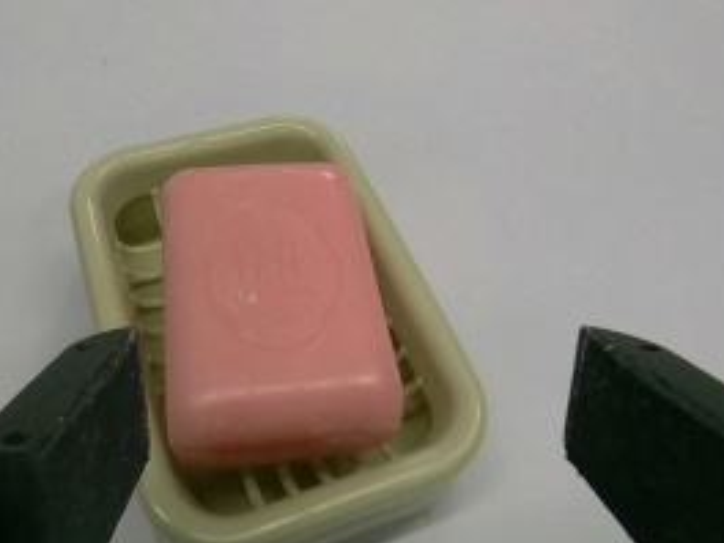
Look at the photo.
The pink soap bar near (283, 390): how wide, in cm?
5.0 centimetres or so.

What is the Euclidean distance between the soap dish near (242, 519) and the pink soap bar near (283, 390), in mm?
roughly 29 millimetres

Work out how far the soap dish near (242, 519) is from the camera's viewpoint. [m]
I'd estimate 0.126 metres.

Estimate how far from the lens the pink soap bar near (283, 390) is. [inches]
Approximately 4.9 inches.

